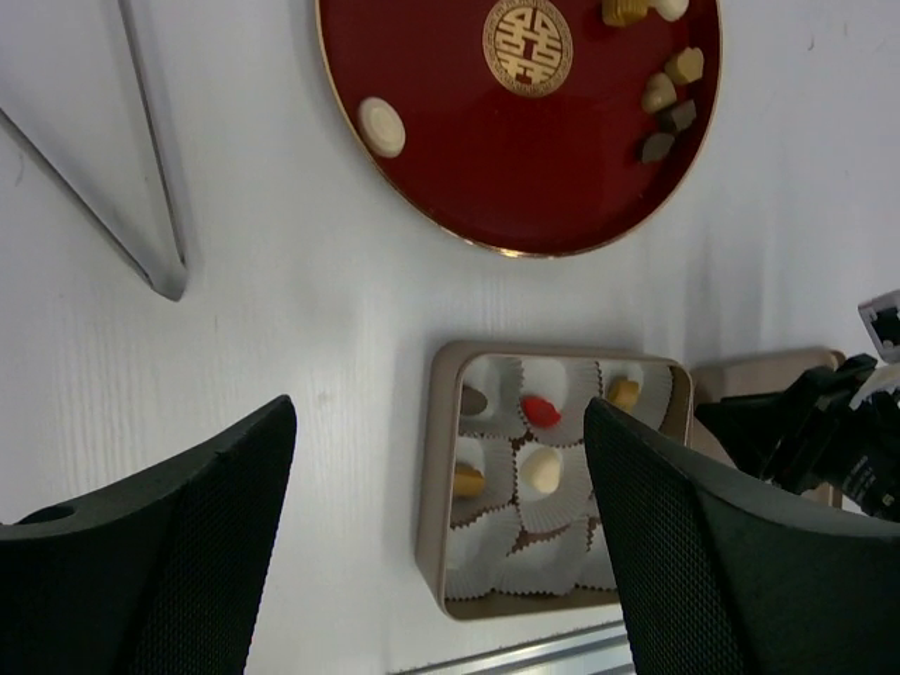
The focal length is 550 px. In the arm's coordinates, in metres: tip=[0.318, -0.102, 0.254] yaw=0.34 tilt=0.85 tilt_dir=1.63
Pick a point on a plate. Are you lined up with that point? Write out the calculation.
Plate: pixel (523, 165)
Spot straight below the gripper: (335, 342)
Offset right in the image ≈ 0.135 m
Offset up in the image ≈ 0.126 m
Image right, in the arm's axes = (cos(yaw), sin(yaw)) = (cos(0.34), sin(0.34)) = (0.943, 0.333)
Image up, in the arm's axes = (-sin(yaw), cos(yaw)) = (-0.333, 0.943)
Move = offset right × image right + offset up × image up = 0.135 × (0.943, 0.333) + 0.126 × (-0.333, 0.943) = (0.085, 0.164) m
New position = tip + move = (0.318, -0.102) + (0.085, 0.164) = (0.403, 0.062) m
Distance to move = √(0.085² + 0.164²) = 0.185 m
Lined up (within 0.02 m)? 0.185 ≥ 0.02, so no
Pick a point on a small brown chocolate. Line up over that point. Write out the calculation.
Small brown chocolate: pixel (677, 118)
Spot straight below the gripper: (335, 342)
Offset right in the image ≈ 0.254 m
Offset up in the image ≈ 0.167 m
Image right, in the arm's axes = (cos(yaw), sin(yaw)) = (cos(0.34), sin(0.34)) = (0.943, 0.333)
Image up, in the arm's axes = (-sin(yaw), cos(yaw)) = (-0.333, 0.943)
Move = offset right × image right + offset up × image up = 0.254 × (0.943, 0.333) + 0.167 × (-0.333, 0.943) = (0.184, 0.242) m
New position = tip + move = (0.318, -0.102) + (0.184, 0.242) = (0.502, 0.140) m
Distance to move = √(0.184² + 0.242²) = 0.304 m
Lined up before moving (within 0.02 m)? 0.304 ≥ 0.02, so no
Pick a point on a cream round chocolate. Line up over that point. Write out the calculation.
Cream round chocolate: pixel (542, 470)
Spot straight below the gripper: (335, 342)
Offset right in the image ≈ 0.151 m
Offset up in the image ≈ -0.099 m
Image right, in the arm's axes = (cos(yaw), sin(yaw)) = (cos(0.34), sin(0.34)) = (0.943, 0.333)
Image up, in the arm's axes = (-sin(yaw), cos(yaw)) = (-0.333, 0.943)
Move = offset right × image right + offset up × image up = 0.151 × (0.943, 0.333) + (-0.099) × (-0.333, 0.943) = (0.175, -0.043) m
New position = tip + move = (0.318, -0.102) + (0.175, -0.043) = (0.493, -0.145) m
Distance to move = √(0.175² + (-0.043)²) = 0.180 m
Lined up before moving (within 0.02 m)? 0.180 ≥ 0.02, so no
